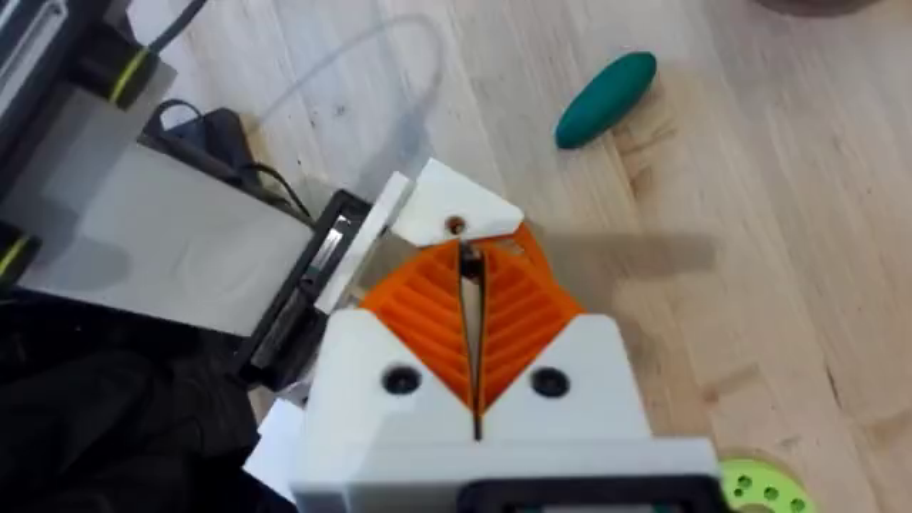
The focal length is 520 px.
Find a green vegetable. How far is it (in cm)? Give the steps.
Location: (606, 97)
Opposite edges: (558, 147), (651, 54)
Size in the image = sqrt((651 - 558)^2 + (147 - 54)^2) = 132 px
True size ≈ 9.3 cm
Distance from the camera = focal length * true size / size in the image = 520 * 9.3 / 132 = 36.6 cm
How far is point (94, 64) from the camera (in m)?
0.149
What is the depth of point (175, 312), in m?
0.208
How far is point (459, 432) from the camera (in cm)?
10.3
